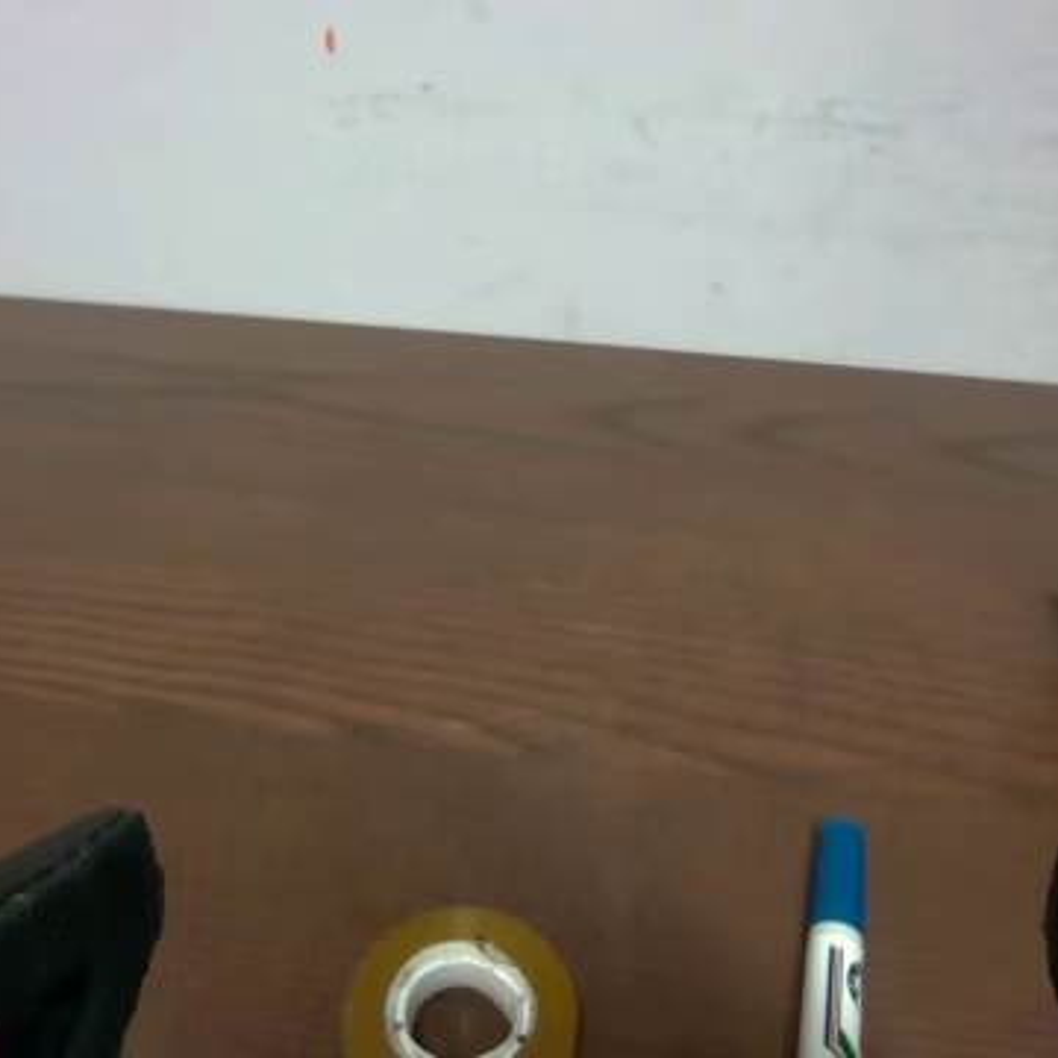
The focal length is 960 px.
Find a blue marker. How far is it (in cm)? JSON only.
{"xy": [839, 868], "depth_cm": 27.1}
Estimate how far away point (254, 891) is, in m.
0.270
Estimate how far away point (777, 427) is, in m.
0.525
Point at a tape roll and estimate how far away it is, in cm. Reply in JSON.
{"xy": [459, 944], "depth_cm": 23.9}
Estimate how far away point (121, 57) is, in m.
0.537
